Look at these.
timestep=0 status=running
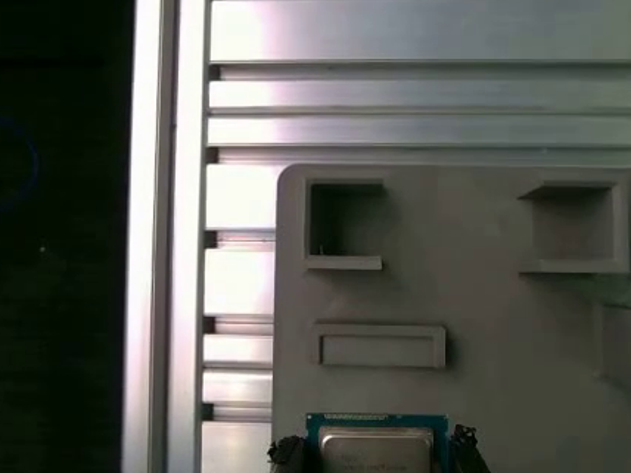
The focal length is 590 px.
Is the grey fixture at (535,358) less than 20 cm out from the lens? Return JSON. {"value": false}
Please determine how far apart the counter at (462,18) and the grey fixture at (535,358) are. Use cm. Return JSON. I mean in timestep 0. {"value_cm": 16.1}
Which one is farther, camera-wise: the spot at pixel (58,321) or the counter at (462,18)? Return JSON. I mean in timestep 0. {"value": "spot at pixel (58,321)"}
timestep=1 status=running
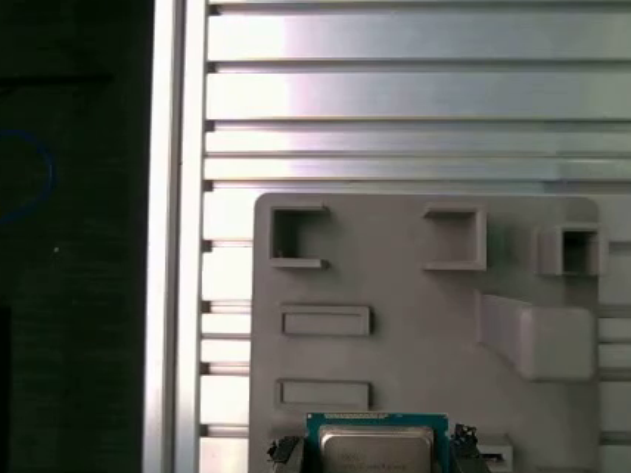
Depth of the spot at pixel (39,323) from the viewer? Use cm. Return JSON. {"value_cm": 129.2}
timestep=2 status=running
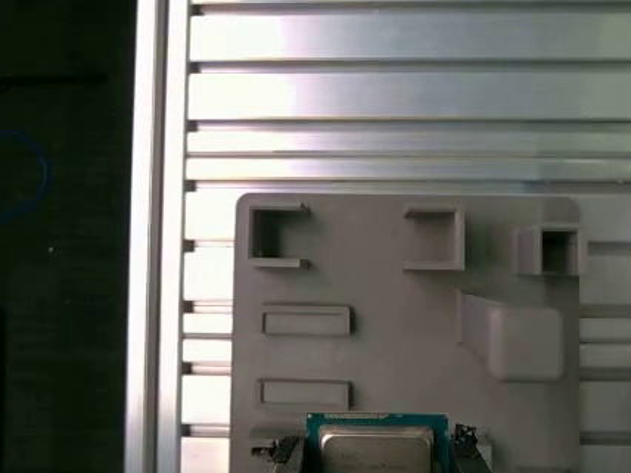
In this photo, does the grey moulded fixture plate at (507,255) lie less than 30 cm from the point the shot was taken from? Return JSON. {"value": false}
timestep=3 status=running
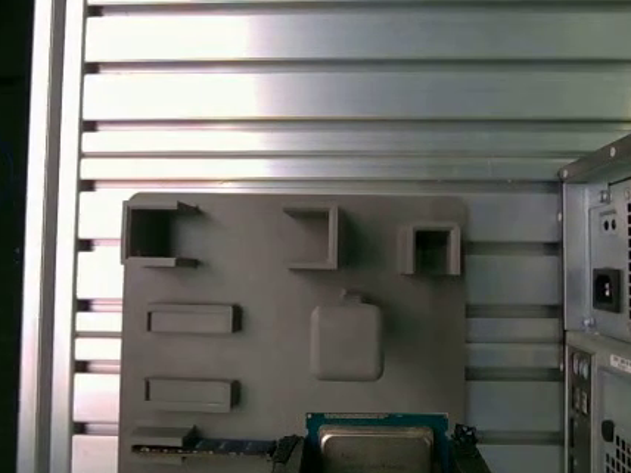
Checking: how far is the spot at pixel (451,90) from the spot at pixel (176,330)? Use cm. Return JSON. {"value_cm": 23.4}
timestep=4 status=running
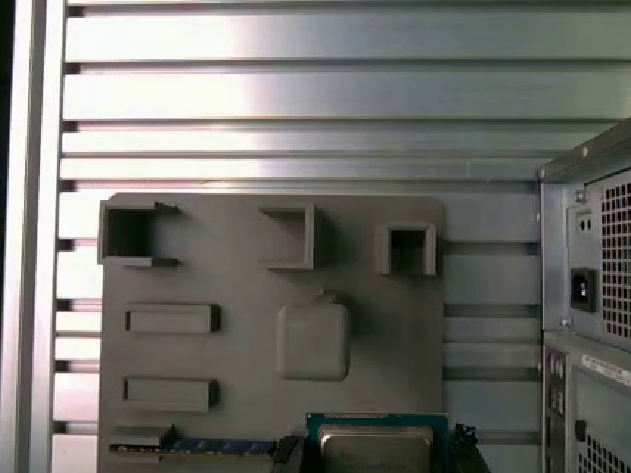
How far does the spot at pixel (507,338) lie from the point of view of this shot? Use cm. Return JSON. {"value_cm": 36.7}
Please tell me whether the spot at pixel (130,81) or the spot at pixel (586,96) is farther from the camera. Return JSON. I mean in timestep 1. {"value": "spot at pixel (130,81)"}
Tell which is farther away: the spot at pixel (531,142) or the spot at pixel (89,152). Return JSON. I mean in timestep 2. {"value": "spot at pixel (89,152)"}
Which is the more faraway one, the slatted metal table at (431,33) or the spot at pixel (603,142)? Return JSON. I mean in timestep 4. {"value": "slatted metal table at (431,33)"}
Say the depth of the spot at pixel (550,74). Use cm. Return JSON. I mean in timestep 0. {"value_cm": 26.8}
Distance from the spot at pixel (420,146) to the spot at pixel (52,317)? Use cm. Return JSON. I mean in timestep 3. {"value_cm": 27.0}
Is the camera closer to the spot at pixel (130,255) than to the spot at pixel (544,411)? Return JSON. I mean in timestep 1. {"value": false}
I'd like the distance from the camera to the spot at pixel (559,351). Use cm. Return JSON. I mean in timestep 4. {"value_cm": 32.3}
